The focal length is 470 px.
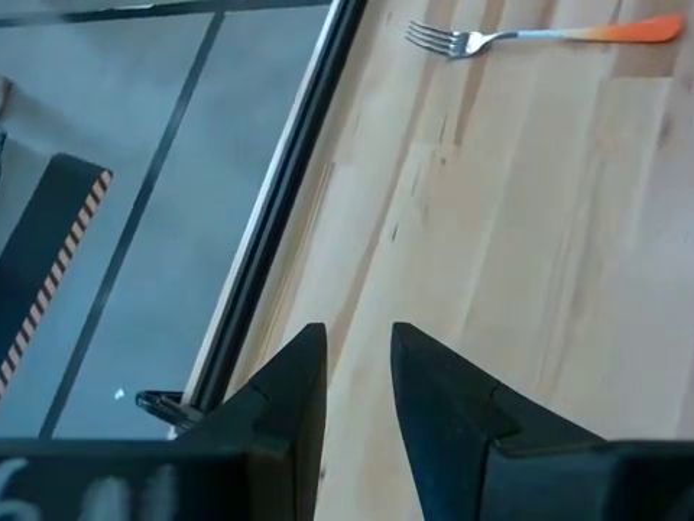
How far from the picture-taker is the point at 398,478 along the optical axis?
340 millimetres

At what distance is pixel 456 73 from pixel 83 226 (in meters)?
2.021

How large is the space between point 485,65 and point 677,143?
16.0cm

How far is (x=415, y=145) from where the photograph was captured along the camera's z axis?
415mm

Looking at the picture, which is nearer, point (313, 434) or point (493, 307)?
point (313, 434)

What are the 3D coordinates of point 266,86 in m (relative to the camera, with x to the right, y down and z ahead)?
(-0.308, -0.666, 1.778)

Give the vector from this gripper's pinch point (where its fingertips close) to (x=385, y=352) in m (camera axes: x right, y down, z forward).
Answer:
(0.026, 0.052, 0.261)

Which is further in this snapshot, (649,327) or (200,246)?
(200,246)

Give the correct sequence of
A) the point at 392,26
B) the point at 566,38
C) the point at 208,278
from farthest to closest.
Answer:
the point at 208,278 > the point at 392,26 > the point at 566,38

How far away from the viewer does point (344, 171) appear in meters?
0.438

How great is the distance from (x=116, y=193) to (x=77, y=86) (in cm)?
82.6

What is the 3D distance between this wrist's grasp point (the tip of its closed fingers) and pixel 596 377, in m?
0.261

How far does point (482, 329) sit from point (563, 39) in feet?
0.808

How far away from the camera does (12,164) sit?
94.51 inches

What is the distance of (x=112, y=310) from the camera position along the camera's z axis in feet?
5.824

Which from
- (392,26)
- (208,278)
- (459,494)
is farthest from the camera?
(208,278)

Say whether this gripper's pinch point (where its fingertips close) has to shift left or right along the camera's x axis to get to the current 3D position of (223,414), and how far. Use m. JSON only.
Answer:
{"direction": "left", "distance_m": 0.021}

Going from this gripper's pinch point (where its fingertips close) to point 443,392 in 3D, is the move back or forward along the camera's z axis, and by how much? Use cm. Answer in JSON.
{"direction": "back", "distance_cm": 3.6}

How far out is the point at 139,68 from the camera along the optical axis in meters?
2.162

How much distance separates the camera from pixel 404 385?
3.70 inches

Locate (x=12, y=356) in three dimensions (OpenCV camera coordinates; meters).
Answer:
(-1.460, 0.420, 1.944)

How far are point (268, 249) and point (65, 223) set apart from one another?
2022 mm

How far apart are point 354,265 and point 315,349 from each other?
1.038 feet

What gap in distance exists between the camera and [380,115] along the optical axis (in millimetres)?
440

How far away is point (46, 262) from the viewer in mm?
2036

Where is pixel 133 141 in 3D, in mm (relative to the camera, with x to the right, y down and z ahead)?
(-944, -528, 2019)
